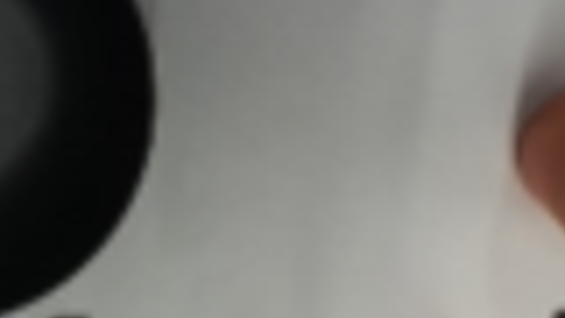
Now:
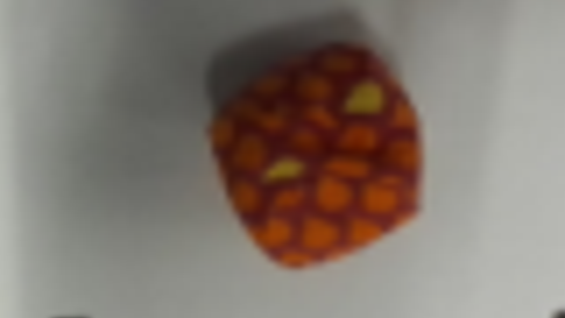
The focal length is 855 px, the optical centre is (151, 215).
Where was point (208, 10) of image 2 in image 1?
[342, 317]
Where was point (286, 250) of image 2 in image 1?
out of view
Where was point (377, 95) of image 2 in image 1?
out of view
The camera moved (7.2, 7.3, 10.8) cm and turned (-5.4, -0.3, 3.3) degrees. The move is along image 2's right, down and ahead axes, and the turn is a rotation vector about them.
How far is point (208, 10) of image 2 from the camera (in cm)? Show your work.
In image 1: (342, 317)
Lens distortion: small
Without the rotation = (342, 317) rotated by (5.4, 0.3, -3.3) degrees = (349, 225)
Parallax in y = 225 − 10 = 215 px
Pixels from centre = 225 − 215 = 10 px
Depth = (focal length × move down − pixels from centre × move ahead) / parallax = (855 × 7.3 − 10 × 10.8) / 215 = (6241.5 − 108) / 215 = 6133.5 / 215 = 28.5 cm
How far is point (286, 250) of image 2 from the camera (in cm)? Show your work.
In image 1: out of view, so can't triangulate
Depth by eye ≈ 25.6 cm
